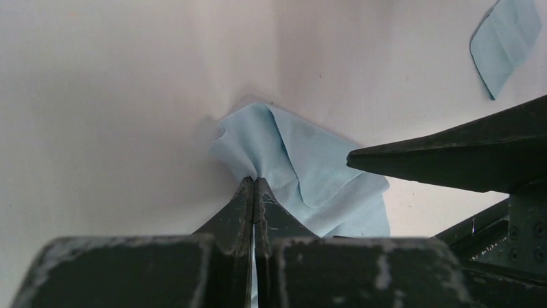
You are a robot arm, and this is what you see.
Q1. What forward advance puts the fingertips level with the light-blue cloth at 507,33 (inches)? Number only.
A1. 7.5

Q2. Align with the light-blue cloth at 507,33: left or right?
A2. right

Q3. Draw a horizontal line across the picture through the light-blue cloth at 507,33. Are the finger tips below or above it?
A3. below

